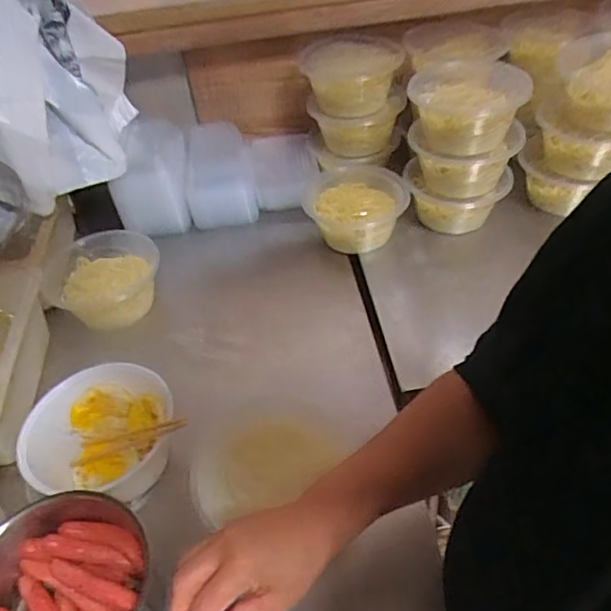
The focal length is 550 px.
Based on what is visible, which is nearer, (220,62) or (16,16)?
(16,16)

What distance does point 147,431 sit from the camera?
621 millimetres

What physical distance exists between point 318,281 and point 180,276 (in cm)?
22.4

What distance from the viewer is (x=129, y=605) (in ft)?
1.66

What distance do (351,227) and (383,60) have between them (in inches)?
12.28

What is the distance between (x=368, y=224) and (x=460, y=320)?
196mm

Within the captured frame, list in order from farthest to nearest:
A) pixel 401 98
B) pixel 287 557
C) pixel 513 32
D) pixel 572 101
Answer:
pixel 401 98
pixel 572 101
pixel 513 32
pixel 287 557

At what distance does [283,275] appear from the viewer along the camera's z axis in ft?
3.00

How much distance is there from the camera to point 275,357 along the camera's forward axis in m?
0.76

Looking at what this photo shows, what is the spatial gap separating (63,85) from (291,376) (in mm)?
523

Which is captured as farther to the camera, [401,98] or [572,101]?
[401,98]

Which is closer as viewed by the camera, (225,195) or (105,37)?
(105,37)

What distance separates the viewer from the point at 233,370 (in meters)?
0.74

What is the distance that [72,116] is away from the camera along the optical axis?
804mm

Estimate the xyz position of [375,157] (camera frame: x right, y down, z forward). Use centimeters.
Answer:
(12.2, -26.0, 96.4)

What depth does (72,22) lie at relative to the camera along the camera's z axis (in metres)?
0.81

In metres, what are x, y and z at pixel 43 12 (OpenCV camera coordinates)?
(-0.349, -0.391, 0.734)

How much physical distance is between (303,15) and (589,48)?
17.09 inches

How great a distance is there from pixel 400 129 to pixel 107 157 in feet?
1.60

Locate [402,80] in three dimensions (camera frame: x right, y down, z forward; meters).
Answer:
(0.164, -0.378, 0.924)

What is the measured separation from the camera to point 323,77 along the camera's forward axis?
914 millimetres

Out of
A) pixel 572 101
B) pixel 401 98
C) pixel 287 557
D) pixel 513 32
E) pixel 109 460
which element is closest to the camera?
pixel 287 557

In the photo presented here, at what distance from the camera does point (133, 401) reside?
2.207 ft
